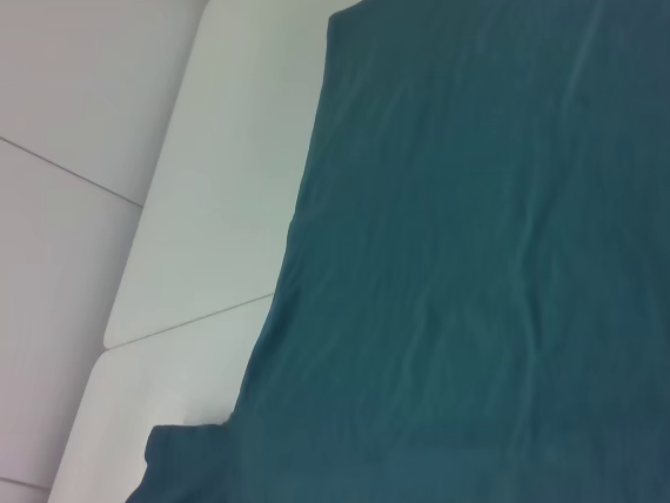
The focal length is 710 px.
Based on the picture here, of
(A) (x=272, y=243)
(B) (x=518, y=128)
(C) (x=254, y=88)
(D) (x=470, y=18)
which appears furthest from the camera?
(C) (x=254, y=88)

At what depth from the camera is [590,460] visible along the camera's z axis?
13.11 inches

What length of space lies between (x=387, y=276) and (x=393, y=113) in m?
0.155

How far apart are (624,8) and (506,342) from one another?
0.217 m

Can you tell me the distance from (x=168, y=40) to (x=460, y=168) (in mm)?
693

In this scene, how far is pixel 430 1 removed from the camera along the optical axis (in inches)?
23.98

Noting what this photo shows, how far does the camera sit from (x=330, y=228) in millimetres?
585

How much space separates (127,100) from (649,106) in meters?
0.764

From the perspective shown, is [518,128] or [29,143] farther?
[29,143]

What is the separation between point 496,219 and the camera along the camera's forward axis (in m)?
0.443

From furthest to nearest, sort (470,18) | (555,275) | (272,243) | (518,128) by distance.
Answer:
1. (272,243)
2. (470,18)
3. (518,128)
4. (555,275)

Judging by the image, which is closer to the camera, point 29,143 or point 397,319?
point 397,319

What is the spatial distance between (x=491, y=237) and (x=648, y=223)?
0.101m

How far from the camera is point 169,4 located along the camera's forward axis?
3.468 ft

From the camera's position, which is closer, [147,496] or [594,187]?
[594,187]

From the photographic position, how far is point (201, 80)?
0.986 meters

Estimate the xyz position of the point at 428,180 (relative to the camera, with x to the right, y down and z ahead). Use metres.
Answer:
(0.067, -0.051, 0.512)

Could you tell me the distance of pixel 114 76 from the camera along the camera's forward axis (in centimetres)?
98.1

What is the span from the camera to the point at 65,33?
37.24 inches

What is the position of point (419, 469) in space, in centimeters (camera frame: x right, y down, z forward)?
(4.8, 12.5, 41.0)

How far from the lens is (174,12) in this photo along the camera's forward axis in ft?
3.476

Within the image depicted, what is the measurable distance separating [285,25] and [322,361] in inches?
18.65

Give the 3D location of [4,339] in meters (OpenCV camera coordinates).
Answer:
(-0.382, 0.101, 0.842)
